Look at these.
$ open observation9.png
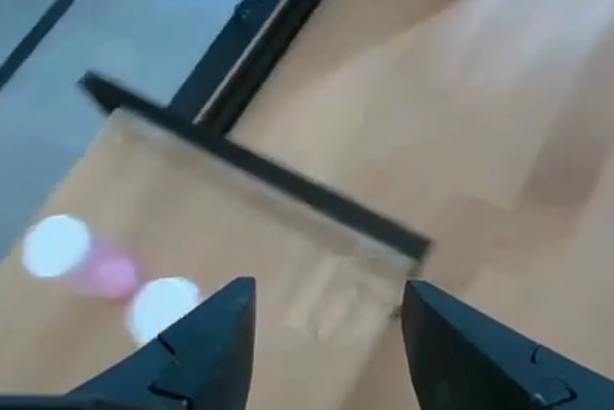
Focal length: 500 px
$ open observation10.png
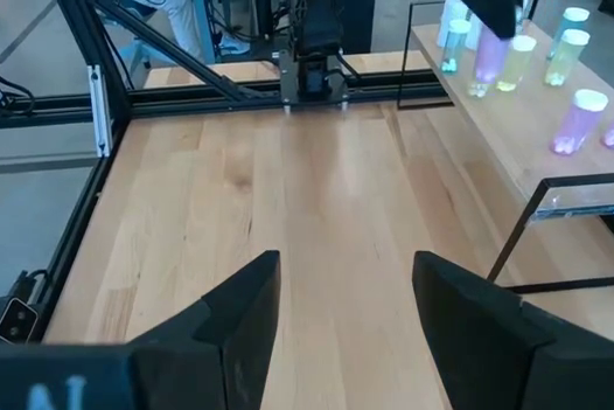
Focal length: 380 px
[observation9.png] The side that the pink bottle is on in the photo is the left.
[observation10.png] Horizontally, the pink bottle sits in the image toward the right.
